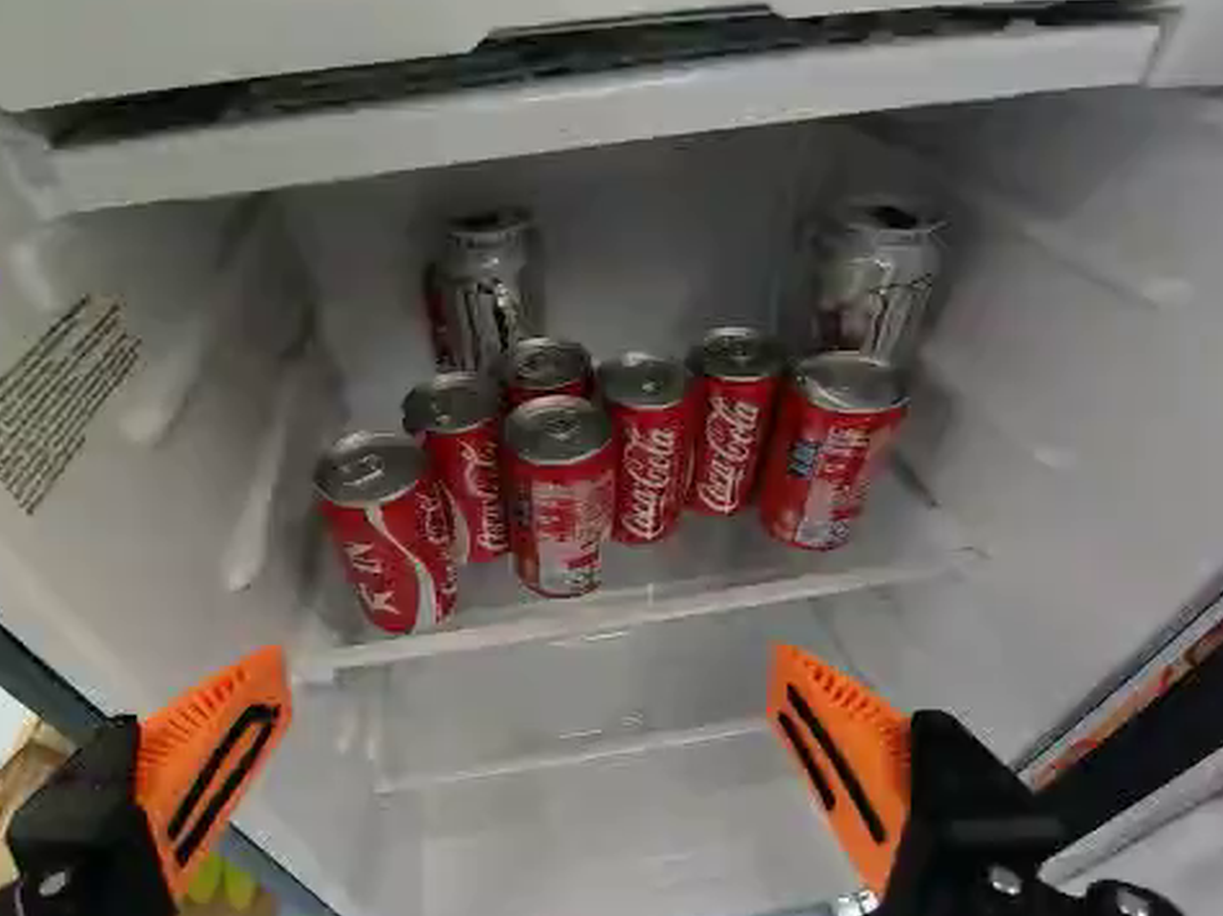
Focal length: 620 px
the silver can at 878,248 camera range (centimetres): 31.2
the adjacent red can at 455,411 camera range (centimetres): 32.0
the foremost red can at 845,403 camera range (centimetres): 29.9
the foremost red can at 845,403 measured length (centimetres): 10.8
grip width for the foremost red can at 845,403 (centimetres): 5.2
